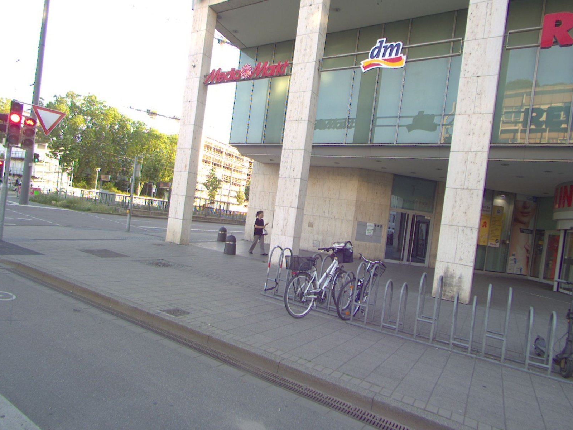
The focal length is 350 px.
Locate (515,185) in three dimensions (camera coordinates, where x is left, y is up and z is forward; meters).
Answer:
(-10.13, 1.25, 15.93)

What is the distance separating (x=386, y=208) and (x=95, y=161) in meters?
75.1

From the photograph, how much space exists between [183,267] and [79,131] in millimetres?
74789

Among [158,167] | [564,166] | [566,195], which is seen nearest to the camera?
[564,166]

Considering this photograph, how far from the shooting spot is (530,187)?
15981mm

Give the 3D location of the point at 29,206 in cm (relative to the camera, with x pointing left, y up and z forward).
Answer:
(1661, 55, 2249)

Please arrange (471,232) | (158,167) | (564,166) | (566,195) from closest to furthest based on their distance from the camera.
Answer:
(471,232) < (564,166) < (566,195) < (158,167)

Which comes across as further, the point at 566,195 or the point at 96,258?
the point at 566,195

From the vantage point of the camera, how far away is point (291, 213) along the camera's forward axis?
11436mm

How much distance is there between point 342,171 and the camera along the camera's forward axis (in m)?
17.3

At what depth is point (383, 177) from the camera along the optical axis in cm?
1709

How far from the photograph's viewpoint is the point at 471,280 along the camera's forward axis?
876 centimetres

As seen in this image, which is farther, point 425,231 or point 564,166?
point 425,231

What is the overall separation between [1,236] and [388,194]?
14857mm

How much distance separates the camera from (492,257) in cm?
2089

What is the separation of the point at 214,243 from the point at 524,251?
15793mm

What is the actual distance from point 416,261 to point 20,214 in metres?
21.2

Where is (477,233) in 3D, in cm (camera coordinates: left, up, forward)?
(-468, -43, 877)

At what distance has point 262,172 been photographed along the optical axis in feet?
63.2

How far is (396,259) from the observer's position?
20.2m

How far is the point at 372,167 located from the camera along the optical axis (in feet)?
52.6

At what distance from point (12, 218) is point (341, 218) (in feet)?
48.3

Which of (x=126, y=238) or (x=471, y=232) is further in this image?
(x=126, y=238)
